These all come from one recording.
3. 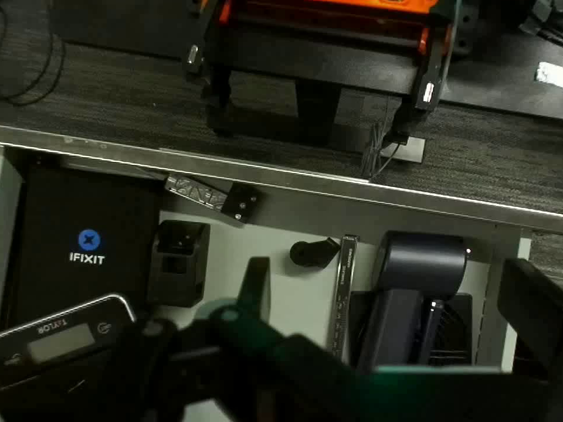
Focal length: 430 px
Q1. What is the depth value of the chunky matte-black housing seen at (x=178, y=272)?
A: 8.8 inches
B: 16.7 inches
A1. B

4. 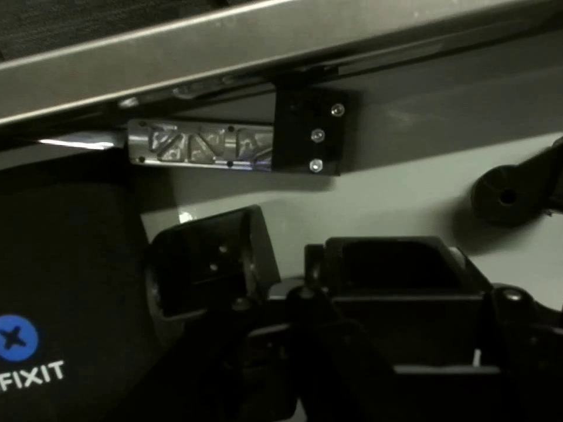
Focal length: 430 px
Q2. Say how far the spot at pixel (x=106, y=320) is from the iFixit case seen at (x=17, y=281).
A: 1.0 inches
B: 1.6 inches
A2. B

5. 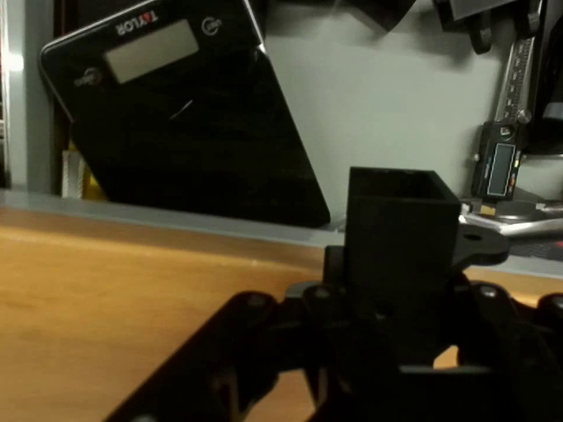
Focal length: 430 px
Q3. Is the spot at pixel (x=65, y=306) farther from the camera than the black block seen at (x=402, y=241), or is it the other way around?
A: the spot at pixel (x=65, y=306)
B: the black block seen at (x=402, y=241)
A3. A

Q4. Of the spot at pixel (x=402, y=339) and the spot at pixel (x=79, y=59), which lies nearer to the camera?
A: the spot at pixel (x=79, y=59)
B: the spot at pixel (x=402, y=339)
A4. B

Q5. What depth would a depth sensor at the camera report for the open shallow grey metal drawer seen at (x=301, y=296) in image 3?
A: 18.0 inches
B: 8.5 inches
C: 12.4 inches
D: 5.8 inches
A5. A

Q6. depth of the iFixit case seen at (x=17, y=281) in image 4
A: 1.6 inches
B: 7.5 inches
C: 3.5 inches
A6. B

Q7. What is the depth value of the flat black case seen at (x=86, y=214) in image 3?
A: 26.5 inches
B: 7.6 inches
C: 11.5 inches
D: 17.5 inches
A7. D

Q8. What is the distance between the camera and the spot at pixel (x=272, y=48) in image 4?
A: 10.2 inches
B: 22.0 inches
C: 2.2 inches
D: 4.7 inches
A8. D

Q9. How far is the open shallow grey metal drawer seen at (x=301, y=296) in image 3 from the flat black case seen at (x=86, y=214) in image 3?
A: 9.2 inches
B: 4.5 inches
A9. A

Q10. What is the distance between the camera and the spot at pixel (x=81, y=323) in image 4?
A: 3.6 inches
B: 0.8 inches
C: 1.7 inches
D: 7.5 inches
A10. D

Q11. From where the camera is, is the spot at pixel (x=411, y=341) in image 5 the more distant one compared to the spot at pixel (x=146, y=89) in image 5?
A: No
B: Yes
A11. A

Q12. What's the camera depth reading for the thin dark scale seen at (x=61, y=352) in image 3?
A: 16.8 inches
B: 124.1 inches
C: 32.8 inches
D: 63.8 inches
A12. A

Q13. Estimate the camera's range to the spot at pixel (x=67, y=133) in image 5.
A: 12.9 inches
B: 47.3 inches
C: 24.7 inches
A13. A

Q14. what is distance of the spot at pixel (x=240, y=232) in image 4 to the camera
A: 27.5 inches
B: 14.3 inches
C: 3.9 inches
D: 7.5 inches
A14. D

